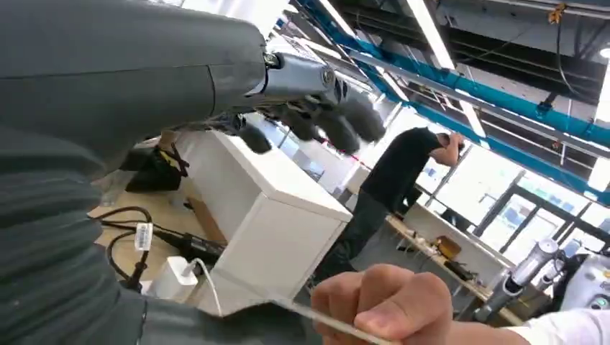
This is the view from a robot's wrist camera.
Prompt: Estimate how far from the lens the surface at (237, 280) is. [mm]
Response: 452

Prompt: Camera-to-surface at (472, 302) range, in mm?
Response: 2032

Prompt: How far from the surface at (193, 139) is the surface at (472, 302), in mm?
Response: 2035

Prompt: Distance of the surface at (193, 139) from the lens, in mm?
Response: 969

